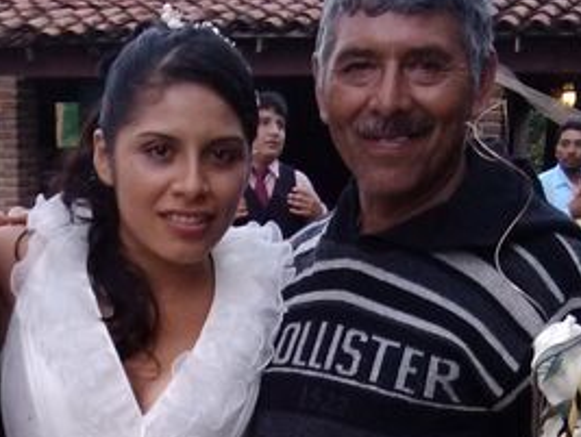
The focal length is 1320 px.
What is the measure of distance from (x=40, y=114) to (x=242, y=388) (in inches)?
511

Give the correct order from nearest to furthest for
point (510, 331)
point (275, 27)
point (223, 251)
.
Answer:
point (510, 331), point (223, 251), point (275, 27)

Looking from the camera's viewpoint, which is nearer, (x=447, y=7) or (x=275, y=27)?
(x=447, y=7)

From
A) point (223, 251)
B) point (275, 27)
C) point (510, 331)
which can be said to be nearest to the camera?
point (510, 331)

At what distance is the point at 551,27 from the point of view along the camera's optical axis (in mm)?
11999

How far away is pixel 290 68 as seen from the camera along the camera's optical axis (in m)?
12.7

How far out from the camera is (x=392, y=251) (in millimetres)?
1975

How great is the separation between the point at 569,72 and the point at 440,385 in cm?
1114

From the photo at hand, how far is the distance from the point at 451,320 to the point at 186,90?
0.56 m

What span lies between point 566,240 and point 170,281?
65 centimetres

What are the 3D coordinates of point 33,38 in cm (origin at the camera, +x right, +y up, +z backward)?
(-247, 174, -1267)

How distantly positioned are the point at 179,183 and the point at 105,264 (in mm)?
234

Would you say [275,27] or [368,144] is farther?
[275,27]

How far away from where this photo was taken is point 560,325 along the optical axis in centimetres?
166

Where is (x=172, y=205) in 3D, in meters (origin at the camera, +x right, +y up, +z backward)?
(-0.18, 0.02, -2.05)

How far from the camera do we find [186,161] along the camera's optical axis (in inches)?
80.6

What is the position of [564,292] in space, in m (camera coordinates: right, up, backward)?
(0.38, -0.10, -1.87)

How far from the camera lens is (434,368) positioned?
6.00ft

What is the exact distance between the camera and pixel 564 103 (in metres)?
13.3

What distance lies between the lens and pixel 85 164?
225 cm

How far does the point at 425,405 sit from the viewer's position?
5.99ft

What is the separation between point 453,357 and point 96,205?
71cm
